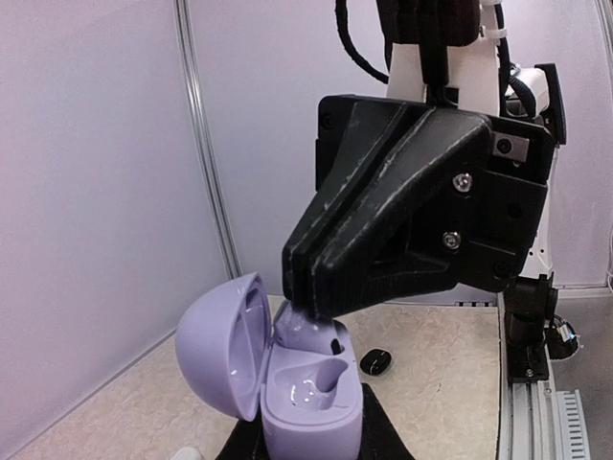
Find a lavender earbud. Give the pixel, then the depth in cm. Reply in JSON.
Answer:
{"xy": [305, 335], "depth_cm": 8.0}

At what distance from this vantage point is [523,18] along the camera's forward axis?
0.48 m

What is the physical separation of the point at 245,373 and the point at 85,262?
2.259 feet

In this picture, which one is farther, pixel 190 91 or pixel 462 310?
pixel 190 91

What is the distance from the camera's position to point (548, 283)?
1.402 feet

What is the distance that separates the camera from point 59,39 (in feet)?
1.62

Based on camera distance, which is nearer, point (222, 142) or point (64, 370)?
point (64, 370)

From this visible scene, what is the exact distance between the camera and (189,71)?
0.84m

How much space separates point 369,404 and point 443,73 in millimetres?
119

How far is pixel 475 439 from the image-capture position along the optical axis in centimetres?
34.8

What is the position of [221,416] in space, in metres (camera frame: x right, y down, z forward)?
(-0.139, 0.300, 0.480)

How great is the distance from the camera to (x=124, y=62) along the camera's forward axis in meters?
0.66

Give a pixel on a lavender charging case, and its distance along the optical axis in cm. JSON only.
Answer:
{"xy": [311, 398], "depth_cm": 6.9}

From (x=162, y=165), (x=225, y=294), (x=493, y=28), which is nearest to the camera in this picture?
(x=225, y=294)

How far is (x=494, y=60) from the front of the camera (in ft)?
0.35

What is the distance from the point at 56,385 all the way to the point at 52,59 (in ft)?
2.16

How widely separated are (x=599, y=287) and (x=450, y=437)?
1.716 feet

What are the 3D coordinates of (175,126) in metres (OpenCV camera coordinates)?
(-0.350, -0.278, 0.824)

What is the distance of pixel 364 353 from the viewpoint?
588 millimetres
